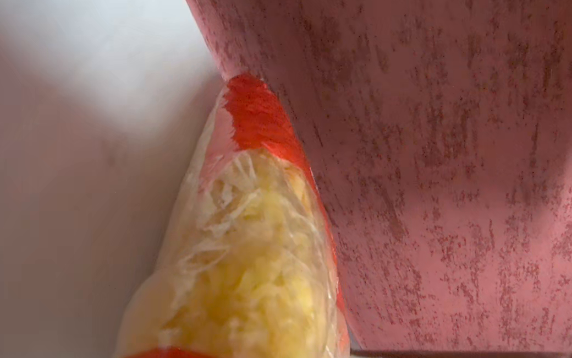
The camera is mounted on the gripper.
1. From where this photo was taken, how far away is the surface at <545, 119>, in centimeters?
Depth: 38.1 centimeters.
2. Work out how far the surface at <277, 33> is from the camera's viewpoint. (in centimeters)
Close to 36.5 centimeters.
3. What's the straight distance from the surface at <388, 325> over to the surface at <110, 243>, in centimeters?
Approximately 68.3 centimeters.
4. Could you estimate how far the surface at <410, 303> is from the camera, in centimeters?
Approximately 64.7 centimeters.
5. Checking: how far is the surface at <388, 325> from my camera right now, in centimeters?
Roughly 71.4 centimeters.
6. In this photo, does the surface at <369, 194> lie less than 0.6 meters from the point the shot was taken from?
Yes.
